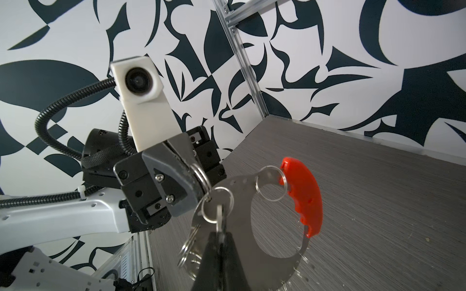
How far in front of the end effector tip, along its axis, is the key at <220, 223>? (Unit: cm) Estimated 0.6 cm.
